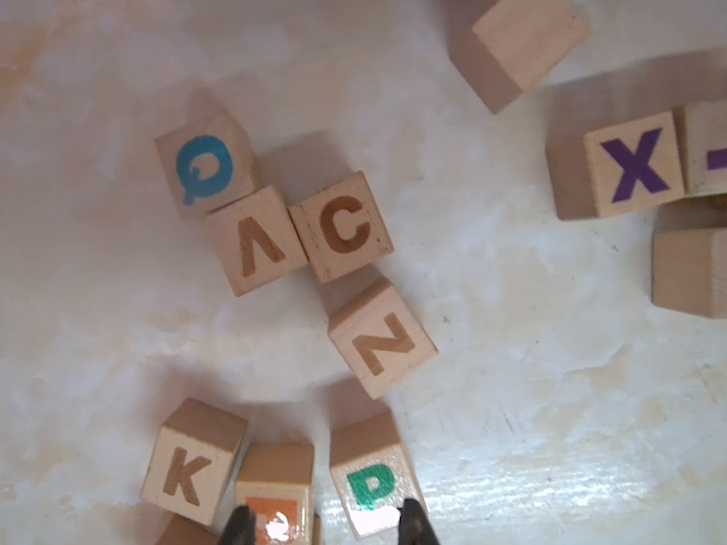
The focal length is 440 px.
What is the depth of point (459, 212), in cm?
18.1
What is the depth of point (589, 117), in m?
0.175
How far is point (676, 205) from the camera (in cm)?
17.5
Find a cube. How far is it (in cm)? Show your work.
Pixel: (201, 435)
Endpoints: (155, 444), (231, 474)
Span in the image = √((231 − 155)² + (474 − 444)²) = 82 px
Physical span ≈ 3.1 cm
Distance = focal length × physical span / span in the image = 440 × 3.1 / 82 = 16.6 cm
